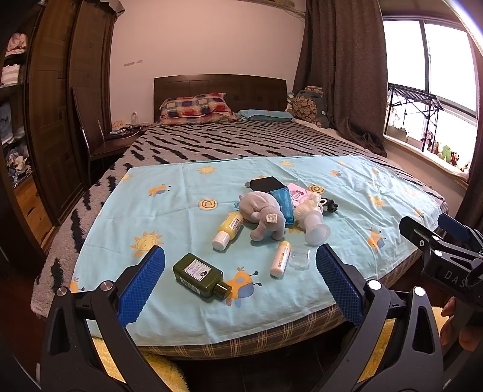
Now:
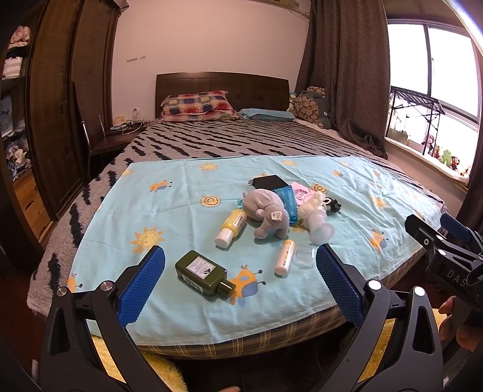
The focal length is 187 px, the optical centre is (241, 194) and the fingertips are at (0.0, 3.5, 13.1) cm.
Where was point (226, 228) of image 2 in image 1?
[222, 230]
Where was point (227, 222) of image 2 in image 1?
[224, 225]
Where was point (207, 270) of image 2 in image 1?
[204, 273]
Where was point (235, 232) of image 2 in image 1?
[231, 234]
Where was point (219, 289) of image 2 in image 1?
[216, 291]
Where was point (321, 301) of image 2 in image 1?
[317, 301]
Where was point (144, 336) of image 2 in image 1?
[144, 337]
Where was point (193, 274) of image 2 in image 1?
[190, 276]
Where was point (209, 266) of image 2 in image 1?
[205, 268]
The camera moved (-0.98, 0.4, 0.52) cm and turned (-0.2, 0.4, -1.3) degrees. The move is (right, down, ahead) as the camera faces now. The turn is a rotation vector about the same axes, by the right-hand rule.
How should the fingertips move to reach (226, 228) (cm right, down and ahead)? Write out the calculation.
Same point in image 1: (222, 230)
Lens distortion: small
Without the rotation = (222, 230) rotated by (0.2, -0.4, 1.3) degrees = (220, 229)
Disparity in x = 220 - 226 = -6 px, too small to triangulate
Estimated depth ≈ 29.9 cm
Right of the camera ≈ -2.6 cm
Down from the camera ≈ 5.5 cm
Offset = (right, down, depth) - fingertips = (-2.6, 5.5, 29.9) - (0.0, 3.5, 13.1) = (-2.6, 2.0, 16.8) cm
Would the fingertips close on that exact spot? no
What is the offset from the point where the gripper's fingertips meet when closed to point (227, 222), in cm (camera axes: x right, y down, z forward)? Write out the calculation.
Same point in image 1: (224, 225)
Lens distortion: small
Without the rotation = (224, 225) rotated by (0.2, -0.4, 1.3) degrees = (222, 224)
Disparity in x = 222 - 227 = -5 px, too small to triangulate
Estimated depth ≈ 30.8 cm
Right of the camera = (x - centre x) * depth / focal length = (227 - 241) * 30.8 / 187 = -2.3 cm
Down from the camera = (y - centre y) * depth / focal length = (222 - 194) * 30.8 / 187 = 4.6 cm
Offset = (right, down, depth) - fingertips = (-2.3, 4.6, 30.8) - (0.0, 3.5, 13.1) = (-2.3, 1.1, 17.7) cm
Would the fingertips close on that exact spot? no
